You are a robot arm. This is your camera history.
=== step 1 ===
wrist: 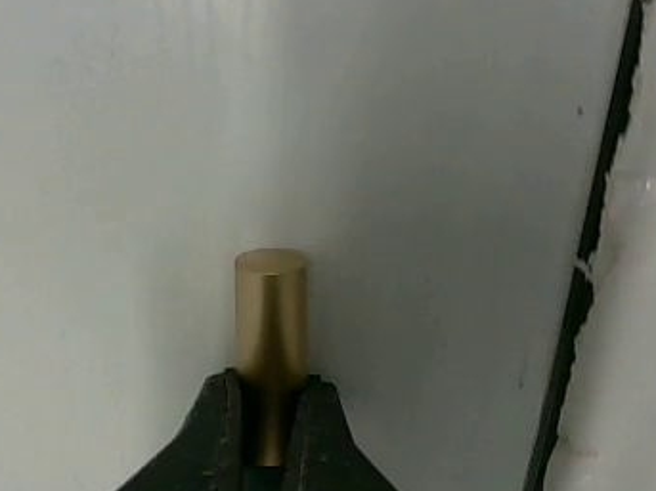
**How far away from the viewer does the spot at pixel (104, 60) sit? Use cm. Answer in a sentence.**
The spot at pixel (104, 60) sits about 12.8cm away.

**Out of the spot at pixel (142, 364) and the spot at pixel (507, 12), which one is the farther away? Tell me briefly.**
The spot at pixel (142, 364), by depth.

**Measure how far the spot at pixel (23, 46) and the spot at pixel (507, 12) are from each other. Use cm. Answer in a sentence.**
It comes to 8.0cm.

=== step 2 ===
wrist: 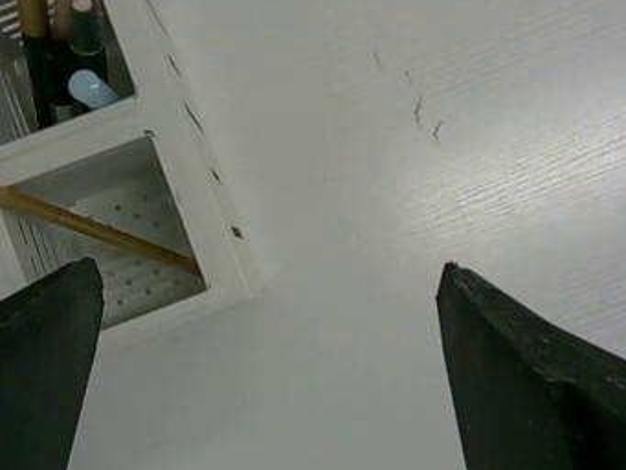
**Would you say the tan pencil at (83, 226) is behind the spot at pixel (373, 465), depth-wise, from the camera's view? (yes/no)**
no

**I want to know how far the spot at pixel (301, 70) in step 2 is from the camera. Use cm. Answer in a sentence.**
It's roughly 44.8cm from the lens.

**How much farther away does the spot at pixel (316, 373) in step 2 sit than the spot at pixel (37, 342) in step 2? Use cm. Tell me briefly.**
Estimated 32.8cm.

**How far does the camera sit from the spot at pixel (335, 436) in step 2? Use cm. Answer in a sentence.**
The depth is 44.4cm.

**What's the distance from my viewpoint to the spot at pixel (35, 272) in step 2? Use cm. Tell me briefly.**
About 33.0cm.

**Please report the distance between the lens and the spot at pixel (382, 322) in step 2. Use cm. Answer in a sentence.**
I'd say 44.6cm.

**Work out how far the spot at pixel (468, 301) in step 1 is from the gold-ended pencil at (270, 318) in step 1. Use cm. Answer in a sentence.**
I get 3.8cm.

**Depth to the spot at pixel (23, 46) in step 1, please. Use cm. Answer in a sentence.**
The depth is 12.7cm.

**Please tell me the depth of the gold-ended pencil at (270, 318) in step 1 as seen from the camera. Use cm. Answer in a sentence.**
It's 13.3cm away.

